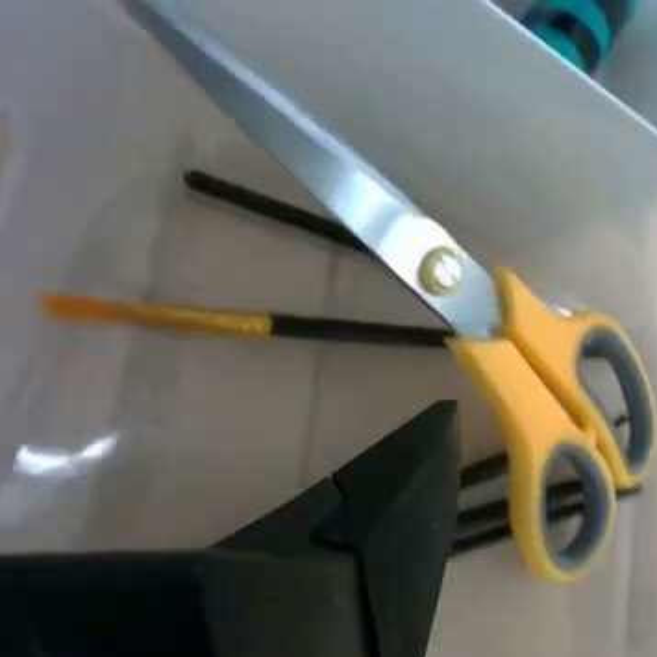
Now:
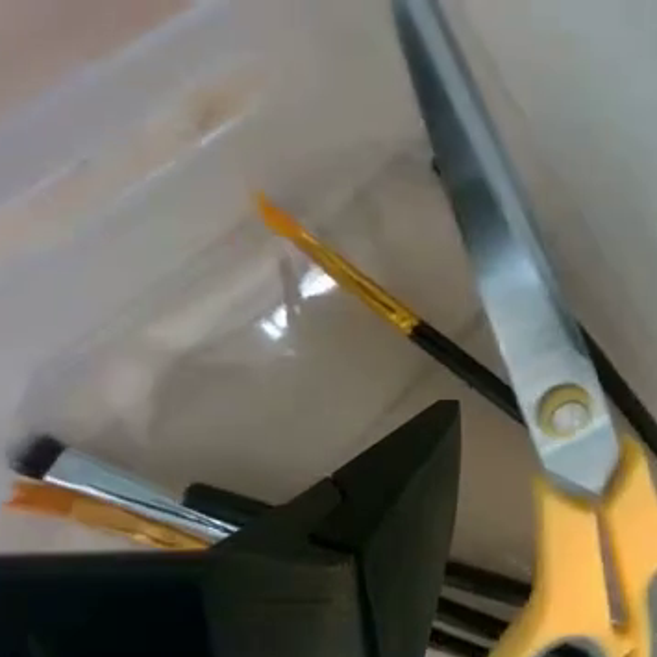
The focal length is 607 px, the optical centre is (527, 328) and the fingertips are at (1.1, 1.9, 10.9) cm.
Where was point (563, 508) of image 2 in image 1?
[489, 349]
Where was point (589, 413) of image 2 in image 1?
[458, 261]
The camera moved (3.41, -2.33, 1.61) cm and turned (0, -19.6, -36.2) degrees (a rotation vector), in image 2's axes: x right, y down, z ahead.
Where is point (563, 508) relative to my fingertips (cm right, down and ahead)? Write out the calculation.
Match in image 1: (489, 349)
Lens distortion: small
Corrected for the turn = (489, 349) rotated by (0, 19.6, 36.2) degrees = (682, 388)
Parallax in y = 388 - 508 = -120 px
Pixels from centre = 388 - 328 = 60 px
Depth = (focal length * move down - pixels from centre * move ahead) / parallax = (607 * (-2.33) - 60 * 1.61) / (-120) = (-1414.31 - 96.6) / (-120) = -1510.91 / (-120) = 12.6 cm
Right of the camera = (x - centre x) * depth / focal length = (563 - 527) * 12.6 / 607 = 0.7 cm
Down from the camera = (y - centre y) * depth / focal length = (508 - 328) * 12.6 / 607 = 3.7 cm
From the fingertips = (right, down, depth) - fingertips = (0.7, 3.7, 12.6) - (1.1, 1.9, 10.9) = (-0.4, 1.8, 1.7) cm
Is that point where the fingertips would close? no
